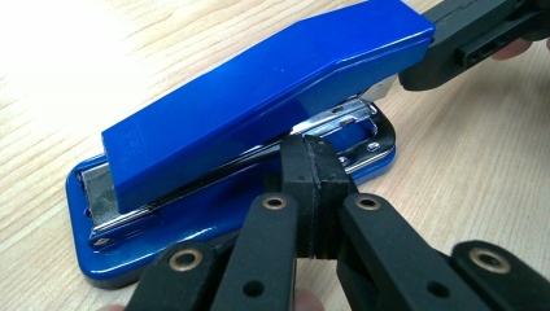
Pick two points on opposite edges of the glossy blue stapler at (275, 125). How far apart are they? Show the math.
True span ≈ 12.4 cm
Edges: (70, 215), (403, 69)
Span in pixels = √((403 − 70)² + (215 − 69)²) = 364 px
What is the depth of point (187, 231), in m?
0.096
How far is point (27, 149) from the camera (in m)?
0.120
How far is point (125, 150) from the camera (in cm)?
8.1
